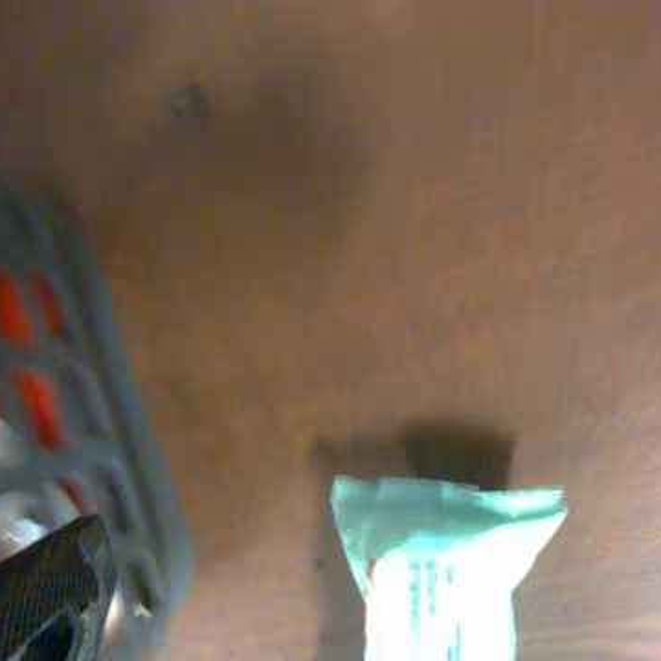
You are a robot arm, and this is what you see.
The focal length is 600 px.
Must the end effector translate rightward to align with the packet?
Answer: Yes
Is the packet beyond where the jaws end up after a 5 in advance along their pointing direction?
Answer: No
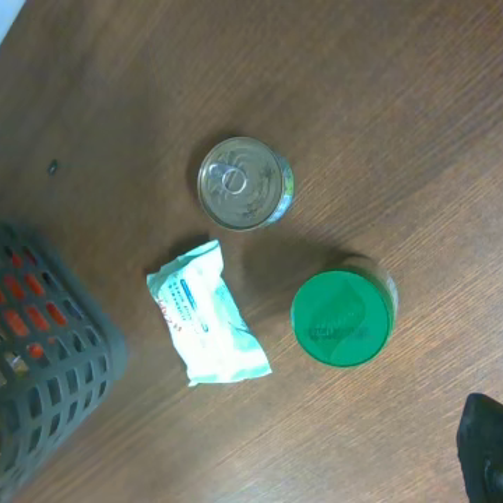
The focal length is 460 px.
Must the end effector translate rightward to align with the packet?
Answer: No
Is the green-lidded jar @ (345,299) beyond where the jaws end up after a 20 in advance along their pointing direction?
Answer: No
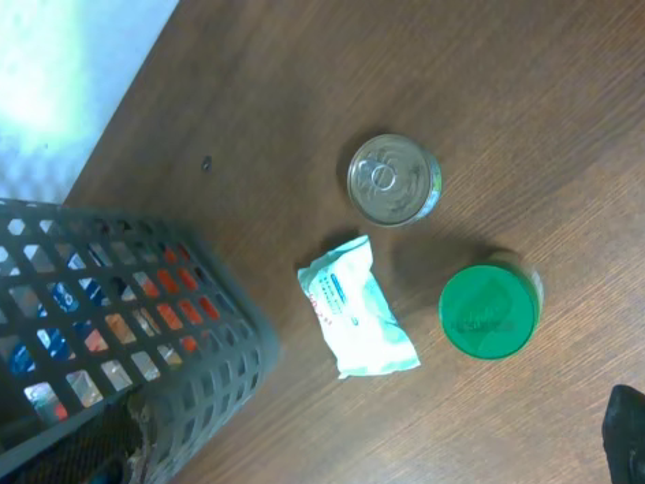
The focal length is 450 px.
Must the end effector translate rightward to align with the packet?
Answer: No
Is the green-lidded jar @ (491,301) beyond where the jaws end up after a 3 in advance along their pointing direction?
Answer: Yes
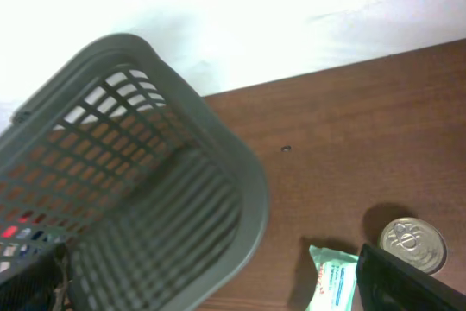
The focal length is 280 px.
Must the end effector translate rightward to align with the pale green packet?
Answer: Yes
Is the tin can beyond where the jaws end up after a 20 in advance along their pointing direction?
Answer: No
